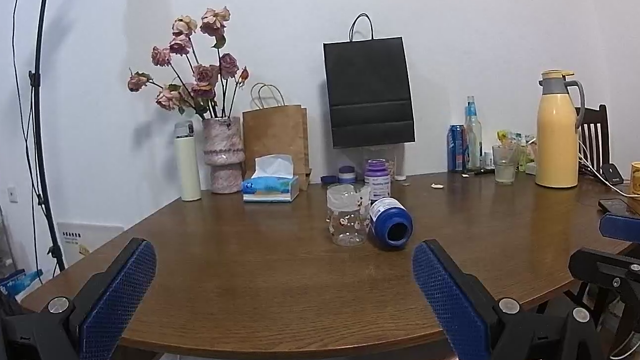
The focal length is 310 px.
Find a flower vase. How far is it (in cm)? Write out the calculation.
Position in the image: (223, 153)
Edges: (204, 156), (244, 154)
Size in the image = sqrt((244 - 204)^2 + (156 - 154)^2) = 40 px
Physical size ≈ 12.4 cm
Distance = focal length * physical size / size in the image = 310 * 12.4 / 40 = 96.1 cm
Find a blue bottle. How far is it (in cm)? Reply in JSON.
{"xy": [390, 220], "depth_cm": 41.9}
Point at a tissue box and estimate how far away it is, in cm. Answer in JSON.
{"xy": [259, 188], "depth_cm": 79.2}
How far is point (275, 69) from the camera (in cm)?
100.5
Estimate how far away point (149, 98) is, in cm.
104.4
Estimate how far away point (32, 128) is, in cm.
109.2
